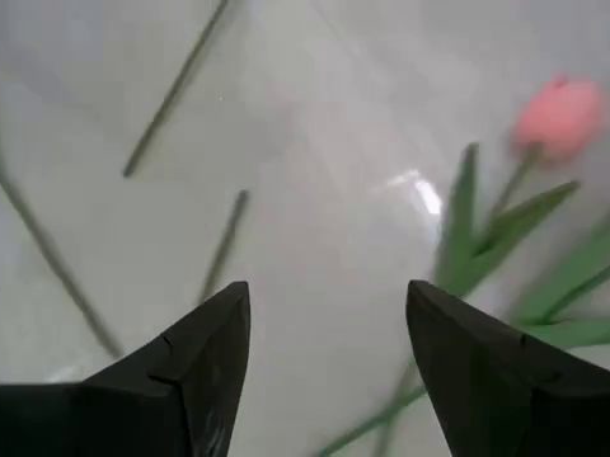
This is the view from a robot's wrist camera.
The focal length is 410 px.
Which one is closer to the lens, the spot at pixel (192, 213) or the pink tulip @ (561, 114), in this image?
pink tulip @ (561, 114)
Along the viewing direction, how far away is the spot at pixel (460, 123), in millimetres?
246
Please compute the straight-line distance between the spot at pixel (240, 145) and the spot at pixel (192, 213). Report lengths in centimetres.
5.5
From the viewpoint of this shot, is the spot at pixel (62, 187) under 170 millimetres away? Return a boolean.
false
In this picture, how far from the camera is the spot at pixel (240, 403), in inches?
9.3
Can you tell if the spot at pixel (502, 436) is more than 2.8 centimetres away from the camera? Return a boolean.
true
